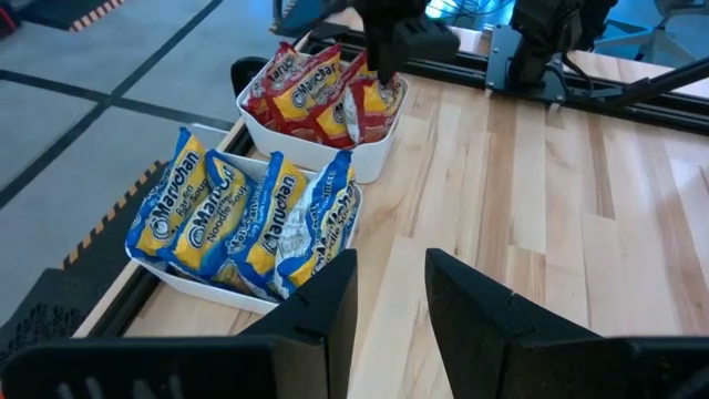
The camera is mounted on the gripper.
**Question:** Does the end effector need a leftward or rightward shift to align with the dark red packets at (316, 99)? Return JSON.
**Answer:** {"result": "left"}

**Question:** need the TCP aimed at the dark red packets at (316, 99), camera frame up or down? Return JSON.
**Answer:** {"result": "up"}

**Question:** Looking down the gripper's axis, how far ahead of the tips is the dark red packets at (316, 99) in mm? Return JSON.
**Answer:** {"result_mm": 376}

